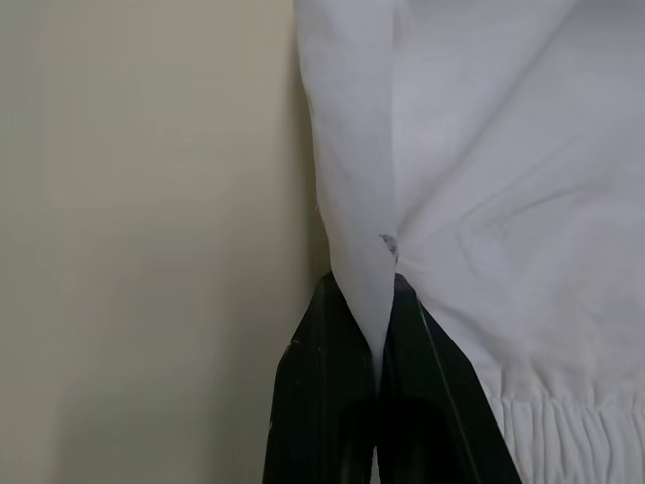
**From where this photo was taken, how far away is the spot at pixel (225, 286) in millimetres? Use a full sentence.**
The camera's distance to the spot at pixel (225, 286) comes out to 95 millimeters.

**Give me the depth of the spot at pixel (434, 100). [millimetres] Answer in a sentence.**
The photo places the spot at pixel (434, 100) at a depth of 95 millimeters.

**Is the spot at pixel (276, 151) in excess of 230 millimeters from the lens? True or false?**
false

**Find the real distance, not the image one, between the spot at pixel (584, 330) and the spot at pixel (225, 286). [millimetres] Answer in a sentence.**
Measured point to point, the spot at pixel (584, 330) and the spot at pixel (225, 286) are 86 millimeters apart.

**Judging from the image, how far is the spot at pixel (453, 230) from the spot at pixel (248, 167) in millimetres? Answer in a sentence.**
The distance separating the spot at pixel (453, 230) and the spot at pixel (248, 167) is roughly 50 millimeters.

